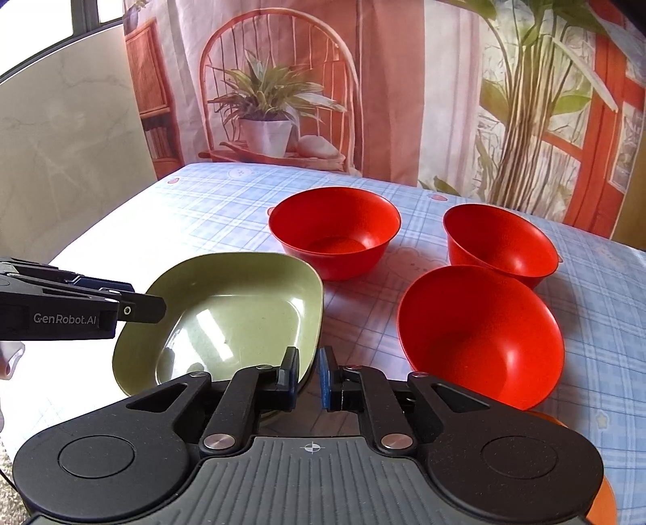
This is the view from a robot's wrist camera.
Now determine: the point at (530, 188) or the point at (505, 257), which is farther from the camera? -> the point at (530, 188)
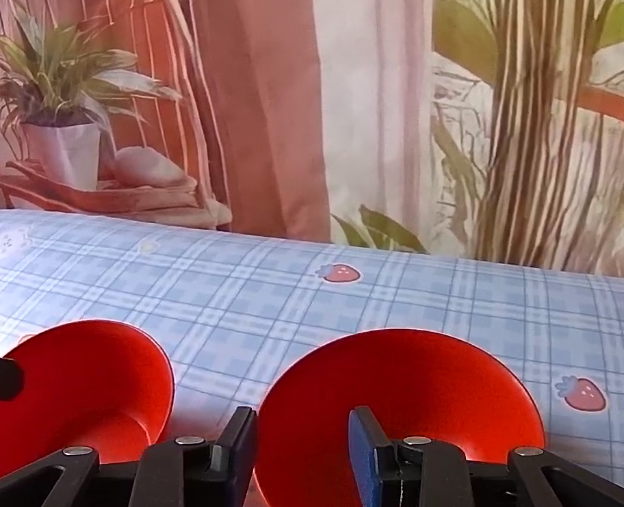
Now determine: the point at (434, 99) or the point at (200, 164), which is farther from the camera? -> the point at (200, 164)
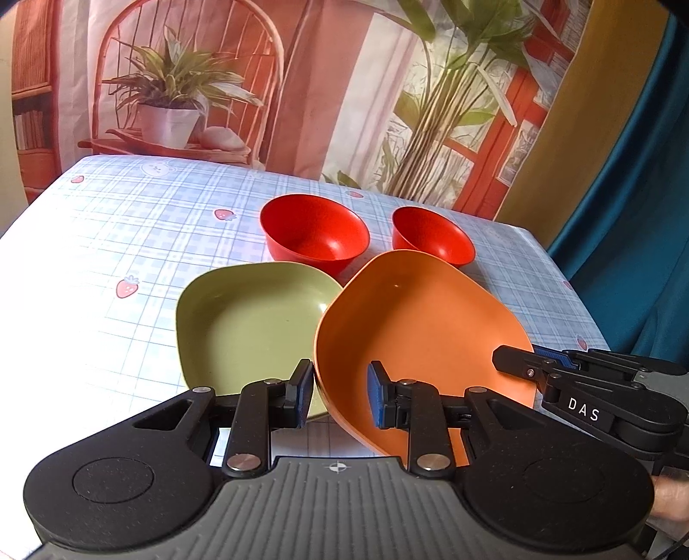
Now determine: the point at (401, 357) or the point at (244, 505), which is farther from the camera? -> the point at (401, 357)
